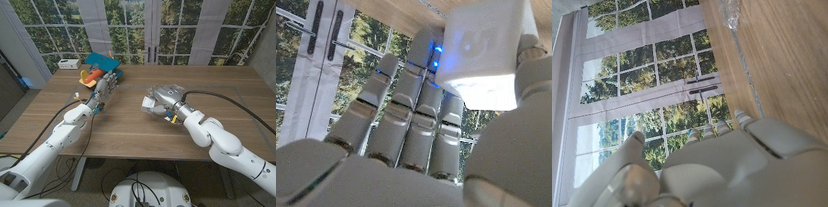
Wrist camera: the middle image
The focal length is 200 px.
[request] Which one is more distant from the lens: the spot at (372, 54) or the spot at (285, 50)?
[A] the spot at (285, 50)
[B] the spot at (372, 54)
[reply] [B]
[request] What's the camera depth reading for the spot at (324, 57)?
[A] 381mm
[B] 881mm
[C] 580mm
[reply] [C]
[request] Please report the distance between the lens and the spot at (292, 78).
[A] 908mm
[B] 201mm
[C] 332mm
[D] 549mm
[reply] [D]
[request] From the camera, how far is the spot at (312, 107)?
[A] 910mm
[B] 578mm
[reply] [B]
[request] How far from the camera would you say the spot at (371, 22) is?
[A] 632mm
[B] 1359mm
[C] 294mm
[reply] [A]
